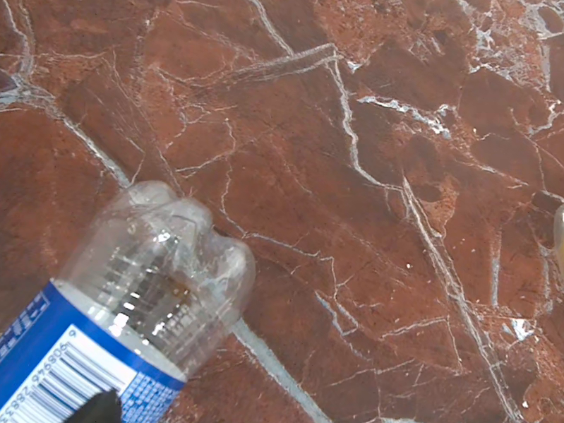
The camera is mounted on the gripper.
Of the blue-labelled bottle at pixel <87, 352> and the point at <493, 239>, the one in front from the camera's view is the blue-labelled bottle at pixel <87, 352>.
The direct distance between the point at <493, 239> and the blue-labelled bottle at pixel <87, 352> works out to 7.6 in.
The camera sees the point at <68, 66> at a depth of 9.3 in.
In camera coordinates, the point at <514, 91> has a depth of 10.4 in.
